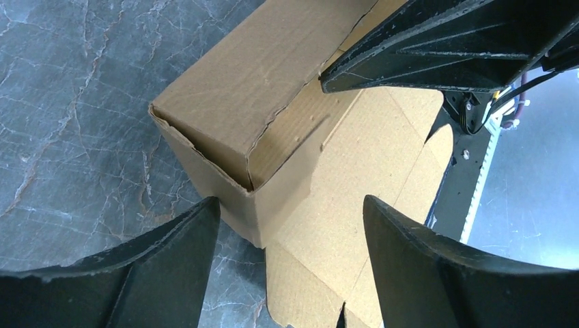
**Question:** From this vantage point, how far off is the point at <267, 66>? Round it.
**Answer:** Looks like 0.12 metres.

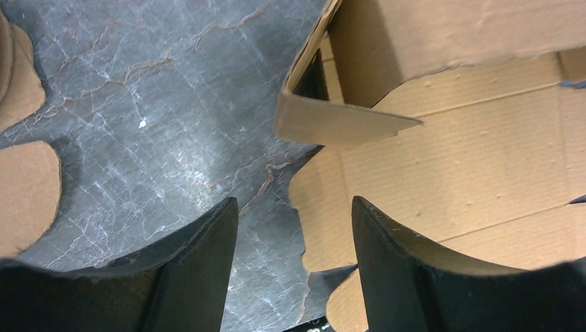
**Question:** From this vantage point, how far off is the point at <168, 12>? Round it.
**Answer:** Looks like 0.17 metres.

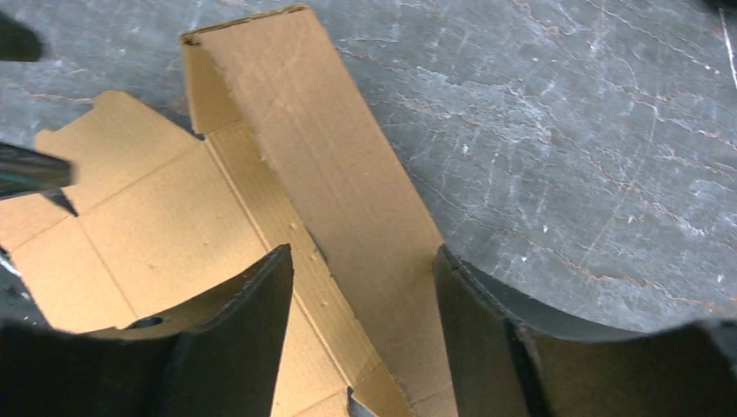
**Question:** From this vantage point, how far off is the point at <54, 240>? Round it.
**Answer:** Looks like 0.23 metres.

